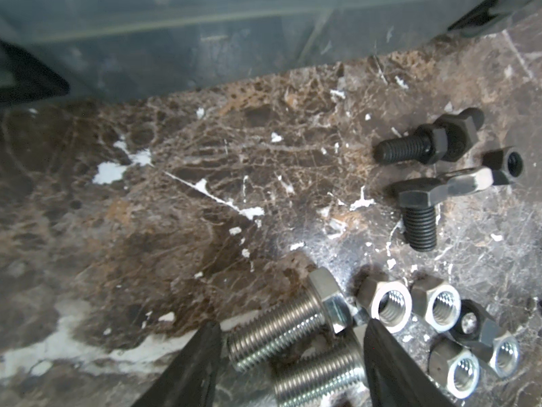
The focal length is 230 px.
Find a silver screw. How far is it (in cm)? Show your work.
Location: (319, 307)
Opposite edges: (227, 343), (342, 294)
Size in the image = √((342 − 227)² + (343 − 294)²) = 125 px
Real size ≈ 5.0 cm
Depth = focal length × real size ÷ size in the image = 230 × 5.0 ÷ 125 = 9.2 cm
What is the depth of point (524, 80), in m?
0.16
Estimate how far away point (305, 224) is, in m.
0.11
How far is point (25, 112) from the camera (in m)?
0.08
